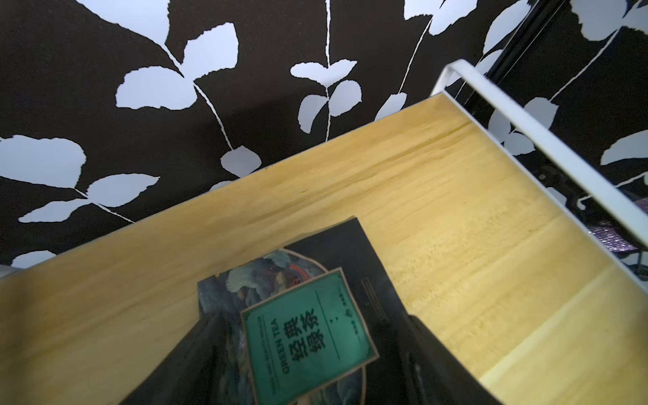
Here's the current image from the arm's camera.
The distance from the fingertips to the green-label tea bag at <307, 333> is 6 mm.
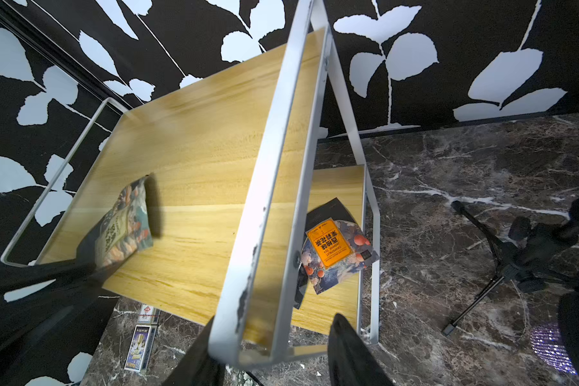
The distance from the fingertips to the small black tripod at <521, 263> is 310 mm.
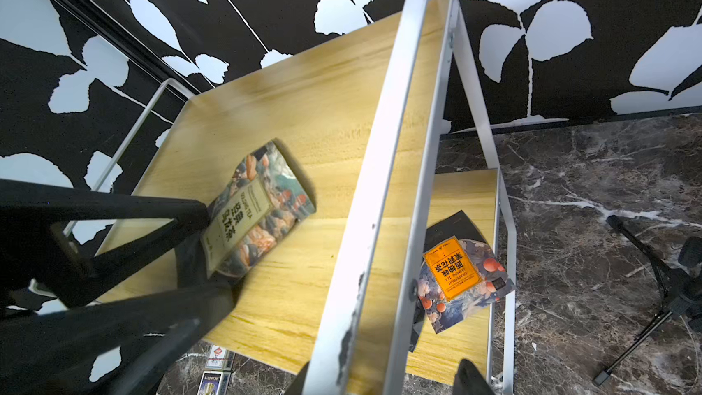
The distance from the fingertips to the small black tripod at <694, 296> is 309 mm.
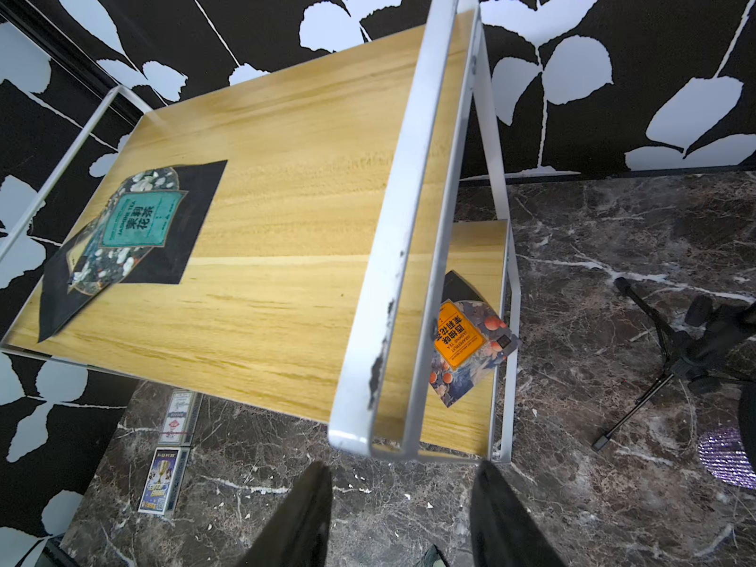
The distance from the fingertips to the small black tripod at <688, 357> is 319 mm.
